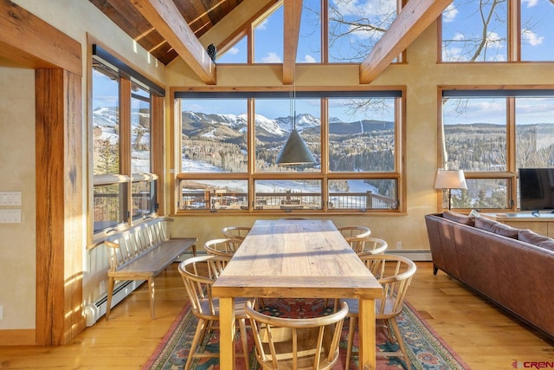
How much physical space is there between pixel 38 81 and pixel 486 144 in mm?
5758

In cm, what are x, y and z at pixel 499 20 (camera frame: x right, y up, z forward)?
(341, 252, 527)

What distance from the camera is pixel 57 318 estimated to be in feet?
8.98

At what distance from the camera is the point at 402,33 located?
3.46 metres

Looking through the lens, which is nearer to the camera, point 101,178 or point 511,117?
point 101,178

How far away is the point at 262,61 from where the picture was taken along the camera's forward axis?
5.29 metres

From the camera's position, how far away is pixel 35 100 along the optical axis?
2697 mm

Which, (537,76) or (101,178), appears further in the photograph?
(537,76)

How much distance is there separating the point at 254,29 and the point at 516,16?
4.00 m

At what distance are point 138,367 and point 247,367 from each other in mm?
808

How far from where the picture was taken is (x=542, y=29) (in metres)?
5.21

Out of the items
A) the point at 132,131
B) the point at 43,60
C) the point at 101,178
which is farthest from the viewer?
the point at 132,131

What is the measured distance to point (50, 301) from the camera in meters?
2.73

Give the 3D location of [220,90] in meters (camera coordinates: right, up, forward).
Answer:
(-0.87, 1.44, 5.23)

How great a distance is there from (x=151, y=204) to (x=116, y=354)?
8.34ft

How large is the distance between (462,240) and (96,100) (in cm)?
406

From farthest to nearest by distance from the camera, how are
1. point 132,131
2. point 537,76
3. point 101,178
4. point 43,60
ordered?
point 537,76
point 132,131
point 101,178
point 43,60

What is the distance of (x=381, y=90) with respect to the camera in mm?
5176

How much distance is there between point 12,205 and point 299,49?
4.24m

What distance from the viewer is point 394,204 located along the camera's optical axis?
210 inches

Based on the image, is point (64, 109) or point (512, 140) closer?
point (64, 109)

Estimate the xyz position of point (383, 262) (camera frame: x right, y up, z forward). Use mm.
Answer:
(831, -611, 2689)

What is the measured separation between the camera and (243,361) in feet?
8.32
